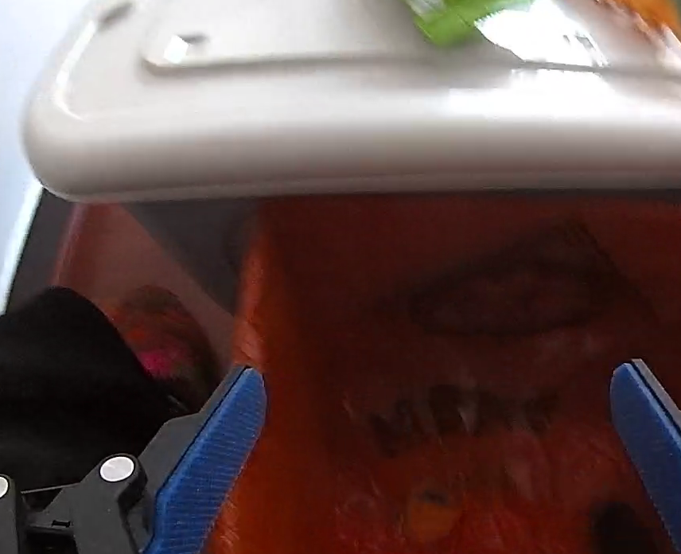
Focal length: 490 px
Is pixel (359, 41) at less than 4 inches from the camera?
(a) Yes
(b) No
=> b
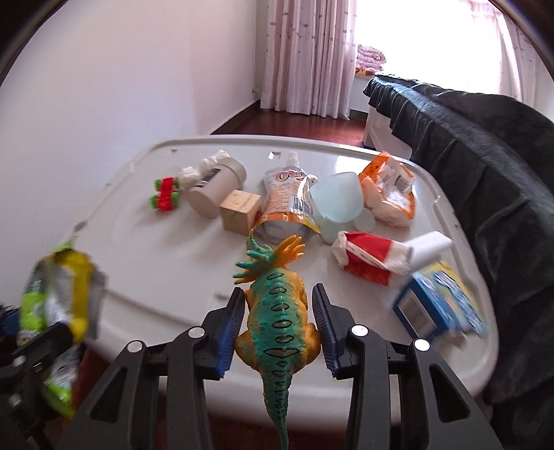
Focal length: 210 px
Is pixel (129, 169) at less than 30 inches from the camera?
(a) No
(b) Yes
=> b
